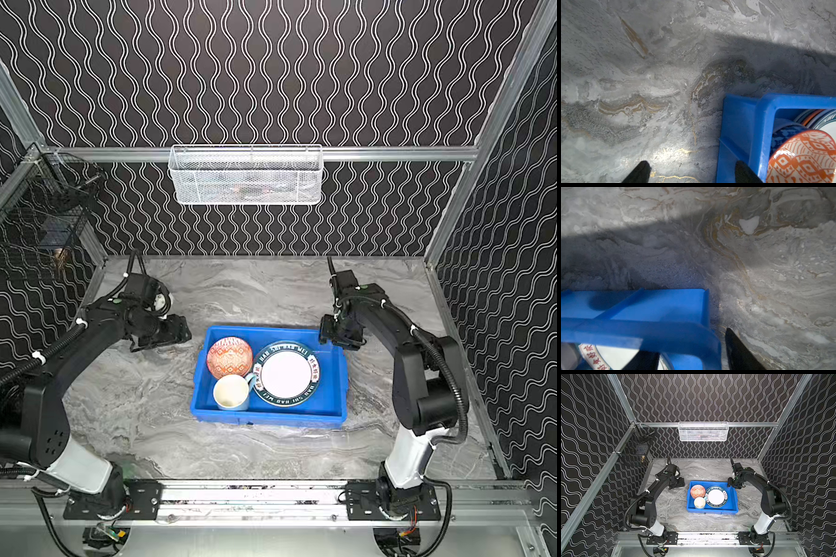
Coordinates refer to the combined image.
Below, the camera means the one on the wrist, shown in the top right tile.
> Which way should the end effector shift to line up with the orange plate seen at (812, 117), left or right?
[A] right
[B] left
A
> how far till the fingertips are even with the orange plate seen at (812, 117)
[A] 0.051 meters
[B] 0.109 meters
B
